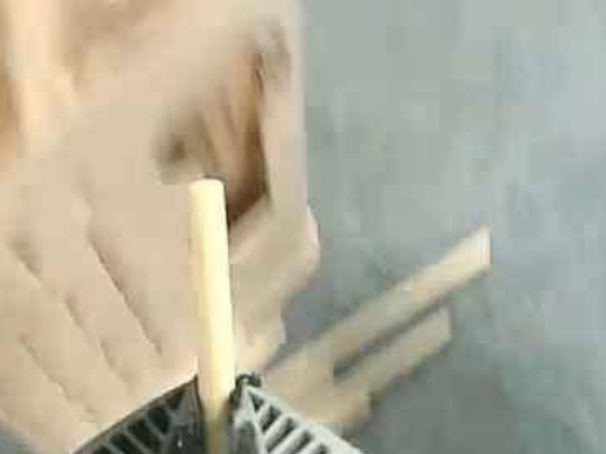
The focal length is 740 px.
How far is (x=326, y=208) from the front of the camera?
0.32 m

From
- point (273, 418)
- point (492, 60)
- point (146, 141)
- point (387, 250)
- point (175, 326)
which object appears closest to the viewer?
point (273, 418)

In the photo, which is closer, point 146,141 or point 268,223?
point 146,141

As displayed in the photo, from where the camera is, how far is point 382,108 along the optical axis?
350 millimetres

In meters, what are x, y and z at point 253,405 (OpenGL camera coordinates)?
(-0.008, -0.031, -0.126)

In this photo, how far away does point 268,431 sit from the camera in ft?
0.38

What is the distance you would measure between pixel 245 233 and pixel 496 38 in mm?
181

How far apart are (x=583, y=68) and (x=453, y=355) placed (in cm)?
15.2

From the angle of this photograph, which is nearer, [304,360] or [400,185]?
[304,360]

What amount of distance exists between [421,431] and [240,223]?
0.10 meters

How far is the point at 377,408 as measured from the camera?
0.28 meters

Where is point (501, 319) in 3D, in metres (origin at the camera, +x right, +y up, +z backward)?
(0.075, -0.036, -0.293)

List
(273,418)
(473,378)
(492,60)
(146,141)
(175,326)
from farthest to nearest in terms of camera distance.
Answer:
(492,60) > (473,378) > (175,326) > (146,141) > (273,418)

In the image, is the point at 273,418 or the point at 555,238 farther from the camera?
the point at 555,238

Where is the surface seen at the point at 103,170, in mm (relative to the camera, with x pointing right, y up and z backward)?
(-47, 13, -172)

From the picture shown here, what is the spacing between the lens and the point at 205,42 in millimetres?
173

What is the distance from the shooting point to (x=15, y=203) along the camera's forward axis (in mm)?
156

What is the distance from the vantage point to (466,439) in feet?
0.88

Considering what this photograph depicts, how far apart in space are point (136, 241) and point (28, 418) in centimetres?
6.5

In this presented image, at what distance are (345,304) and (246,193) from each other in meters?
0.08

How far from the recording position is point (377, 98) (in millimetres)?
353

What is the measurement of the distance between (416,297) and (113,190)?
154 mm

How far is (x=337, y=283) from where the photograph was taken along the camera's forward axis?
0.999 feet
